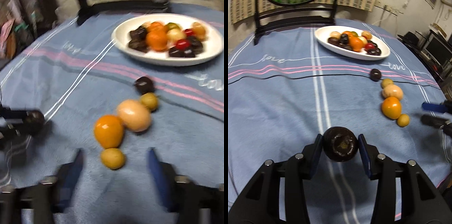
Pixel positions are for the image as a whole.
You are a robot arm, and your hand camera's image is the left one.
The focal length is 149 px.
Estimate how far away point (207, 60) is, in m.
0.222
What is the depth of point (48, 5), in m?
1.158
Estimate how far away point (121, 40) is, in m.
0.313
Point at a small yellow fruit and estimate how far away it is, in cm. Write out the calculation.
Location: (113, 158)
Endpoints: (101, 161), (125, 156)
Apparent size = sqrt((125 - 101)**2 + (161 - 156)**2) = 25 px
True size ~ 2.8 cm
Distance from the camera = focal length * true size / apparent size = 149 * 2.8 / 25 = 16.7 cm
